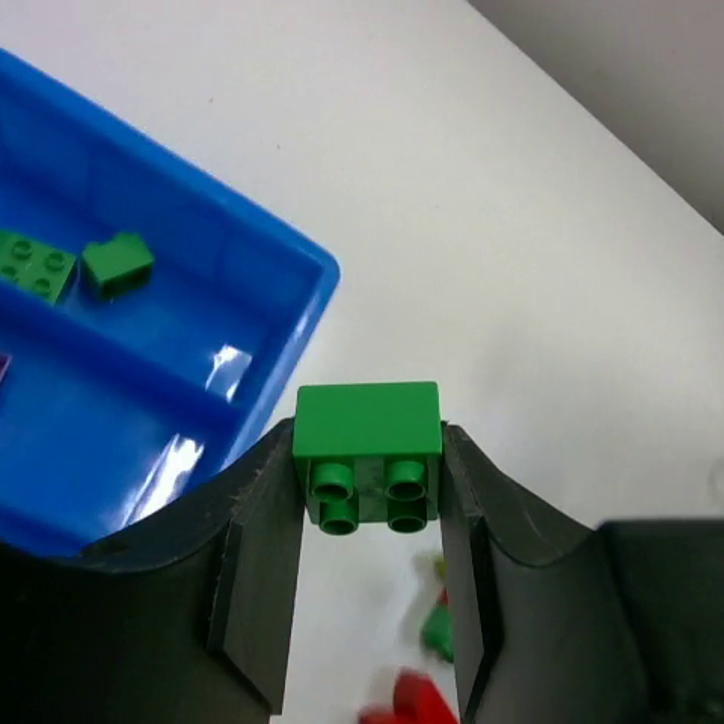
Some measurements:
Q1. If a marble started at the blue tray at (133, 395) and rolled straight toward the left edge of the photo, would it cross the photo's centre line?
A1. no

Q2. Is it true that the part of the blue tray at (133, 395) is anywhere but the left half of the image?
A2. no

